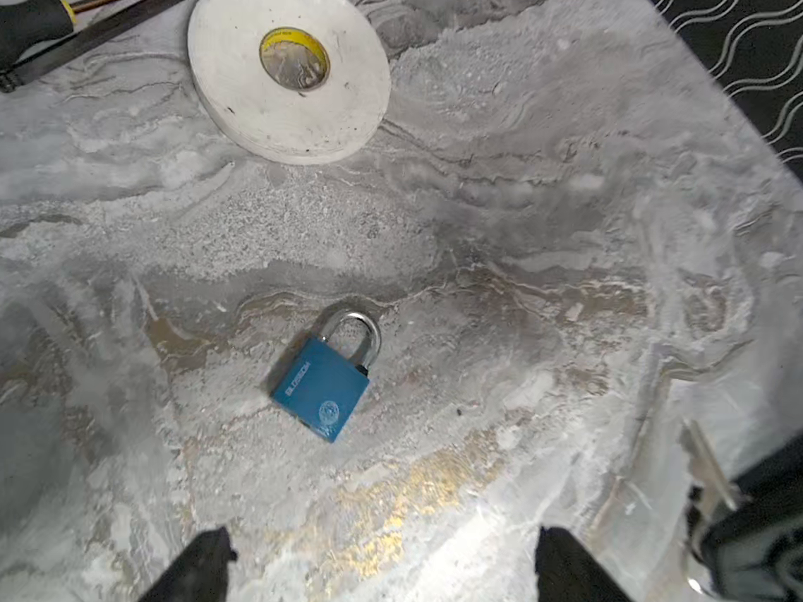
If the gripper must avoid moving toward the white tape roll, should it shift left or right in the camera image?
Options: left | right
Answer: right
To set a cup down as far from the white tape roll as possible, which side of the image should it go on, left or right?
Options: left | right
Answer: right
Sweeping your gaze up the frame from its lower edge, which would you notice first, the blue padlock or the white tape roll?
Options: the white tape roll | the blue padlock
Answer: the blue padlock
